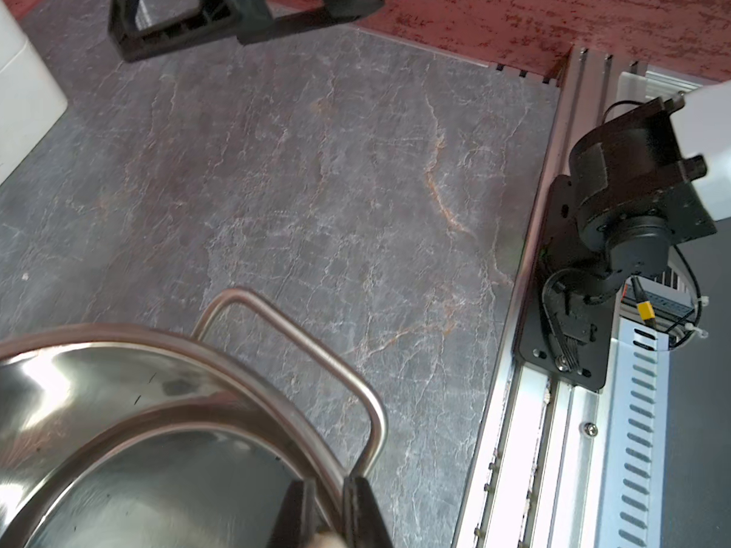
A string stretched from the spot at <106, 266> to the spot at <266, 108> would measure 242 millimetres.
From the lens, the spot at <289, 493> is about 88 millimetres away.
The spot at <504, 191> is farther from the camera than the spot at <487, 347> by 75 millimetres.
